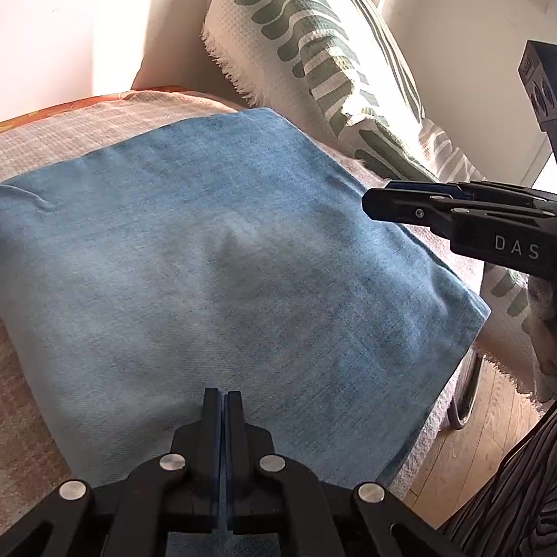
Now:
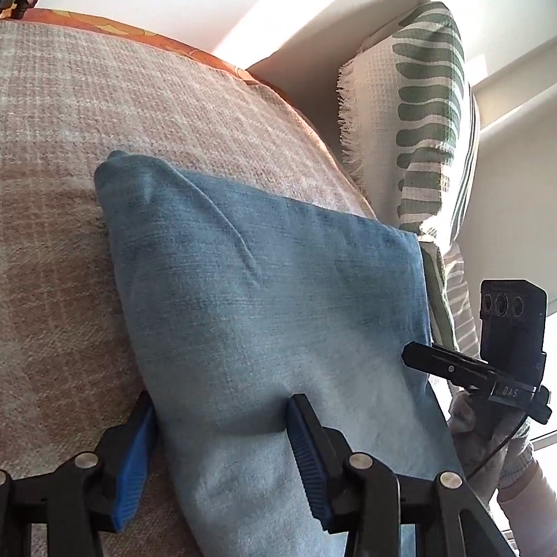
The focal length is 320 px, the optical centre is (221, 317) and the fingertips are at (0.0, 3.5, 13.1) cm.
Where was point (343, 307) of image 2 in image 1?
[166, 191]
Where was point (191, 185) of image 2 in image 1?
[3, 185]
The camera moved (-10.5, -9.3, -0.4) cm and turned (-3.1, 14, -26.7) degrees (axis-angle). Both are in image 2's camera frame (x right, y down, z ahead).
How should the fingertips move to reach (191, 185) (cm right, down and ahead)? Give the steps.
In image 1: (3, 185)
Lens distortion: too large to triangulate
Depth by eye ≈ 11.9 cm
Right of the camera ≈ -1.2 cm
Down from the camera ≈ -5.2 cm
Offset = (right, down, depth) − fingertips = (-1.2, -5.2, 11.9) − (0.0, 3.5, 13.1) = (-1.2, -8.7, -1.2) cm
Between the fingers? no
